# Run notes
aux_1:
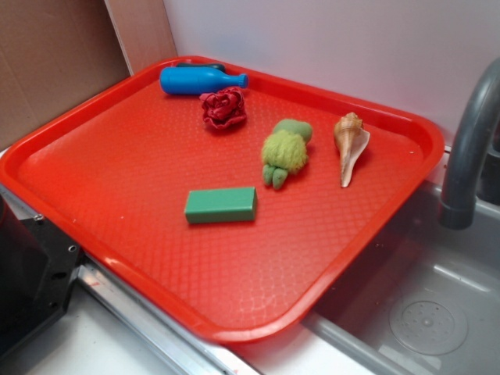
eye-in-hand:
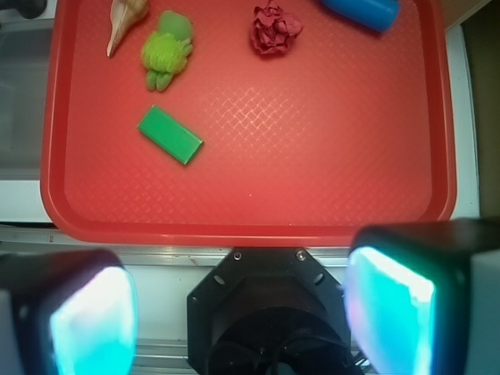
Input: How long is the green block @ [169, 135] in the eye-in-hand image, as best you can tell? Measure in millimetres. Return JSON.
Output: {"result_mm": 65}
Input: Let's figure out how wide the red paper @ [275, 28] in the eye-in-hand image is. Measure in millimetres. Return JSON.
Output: {"result_mm": 47}
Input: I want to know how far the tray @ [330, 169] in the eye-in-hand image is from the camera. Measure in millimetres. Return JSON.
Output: {"result_mm": 298}
